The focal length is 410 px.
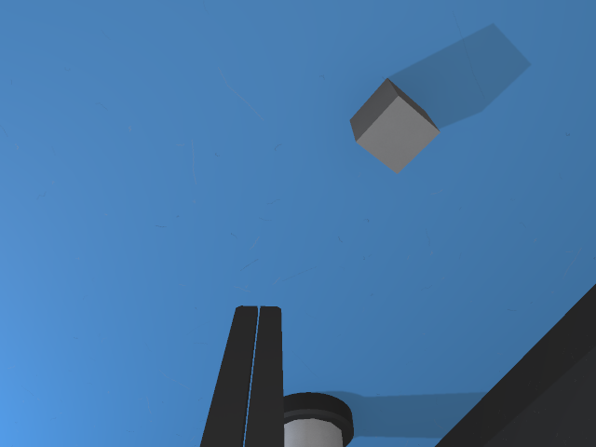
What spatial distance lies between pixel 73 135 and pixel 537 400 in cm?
79.3

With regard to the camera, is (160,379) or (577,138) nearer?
(577,138)

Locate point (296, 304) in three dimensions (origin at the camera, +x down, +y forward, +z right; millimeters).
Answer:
(64, 326, -1)

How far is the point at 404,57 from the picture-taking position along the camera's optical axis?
0.219 meters

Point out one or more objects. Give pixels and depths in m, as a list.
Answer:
- block (392, 127): 0.209 m

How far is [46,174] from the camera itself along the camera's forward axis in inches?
10.17

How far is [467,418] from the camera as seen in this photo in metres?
0.861

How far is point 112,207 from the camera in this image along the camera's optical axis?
272 mm

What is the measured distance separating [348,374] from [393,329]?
0.231ft

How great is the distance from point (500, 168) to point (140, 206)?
9.13 inches

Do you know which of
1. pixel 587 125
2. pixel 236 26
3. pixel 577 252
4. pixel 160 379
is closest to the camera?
pixel 236 26

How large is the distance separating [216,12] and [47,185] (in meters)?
0.155

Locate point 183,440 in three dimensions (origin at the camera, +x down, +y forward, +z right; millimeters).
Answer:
(233, 444, -123)

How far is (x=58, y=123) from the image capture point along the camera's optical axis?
239 mm

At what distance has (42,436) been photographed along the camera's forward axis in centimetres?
43.9

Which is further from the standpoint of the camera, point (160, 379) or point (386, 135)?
point (160, 379)

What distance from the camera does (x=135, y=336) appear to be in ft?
1.138

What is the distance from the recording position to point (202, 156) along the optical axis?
0.825 ft
